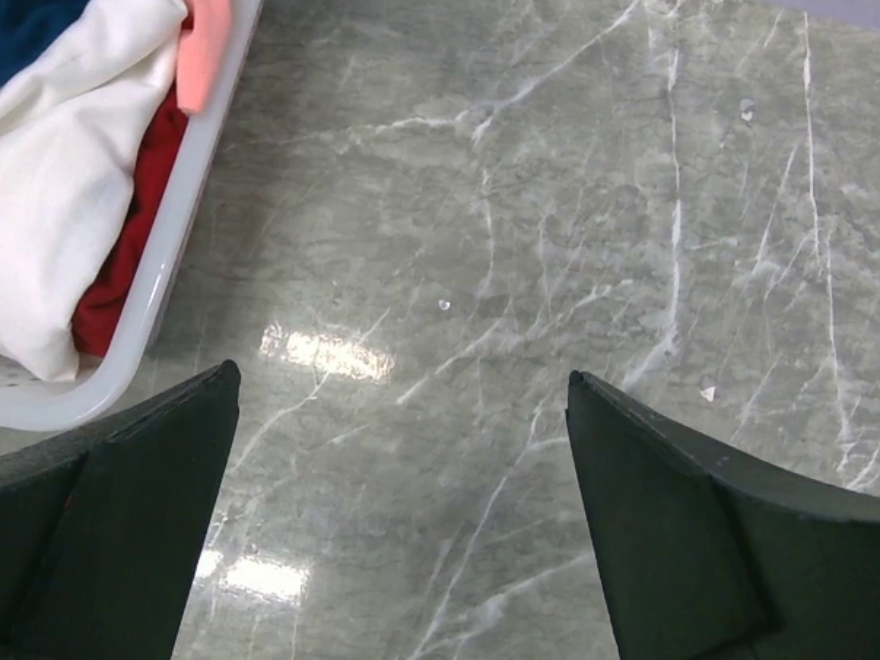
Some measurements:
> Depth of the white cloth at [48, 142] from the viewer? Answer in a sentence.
The depth is 21.7 cm.
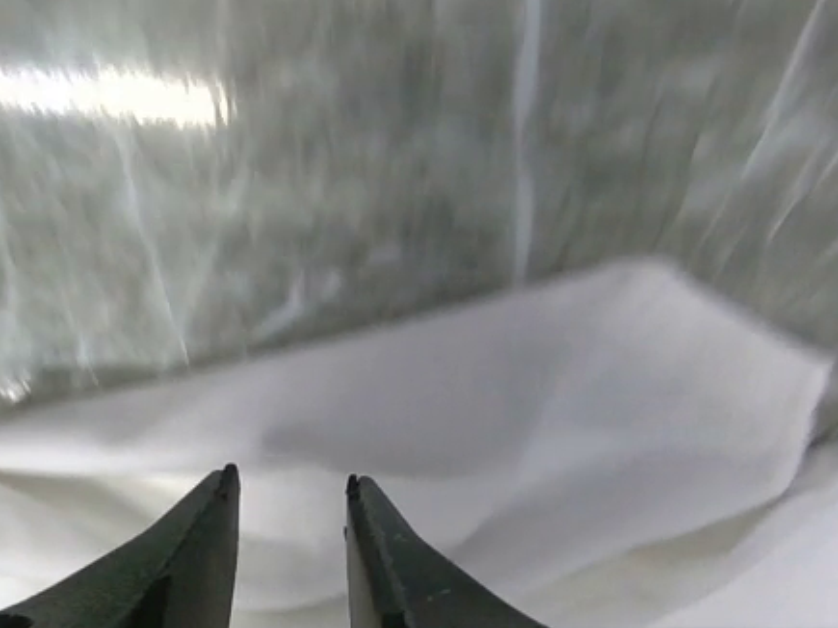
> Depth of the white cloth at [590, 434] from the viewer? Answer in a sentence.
The depth is 19.5 cm.
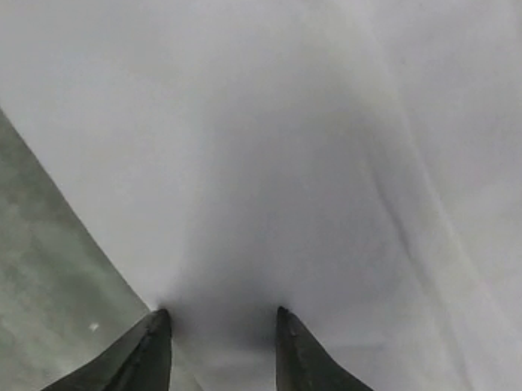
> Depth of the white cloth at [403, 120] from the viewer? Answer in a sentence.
The depth is 12.1 cm.
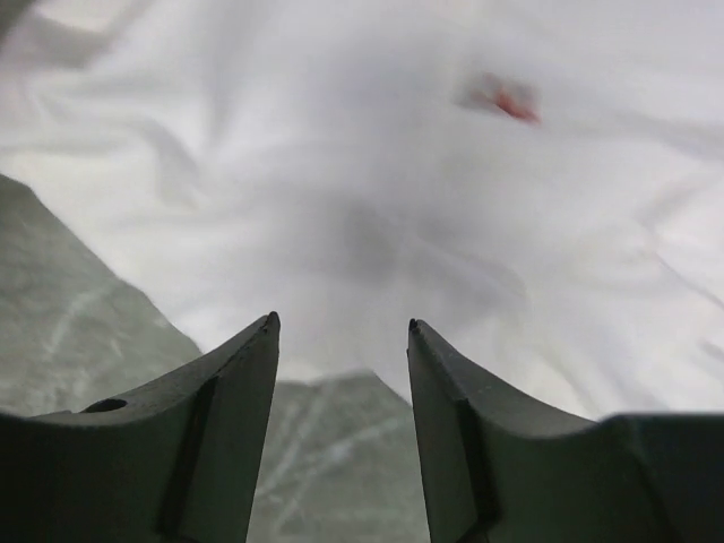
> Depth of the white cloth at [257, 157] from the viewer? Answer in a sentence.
The depth is 20.2 cm.
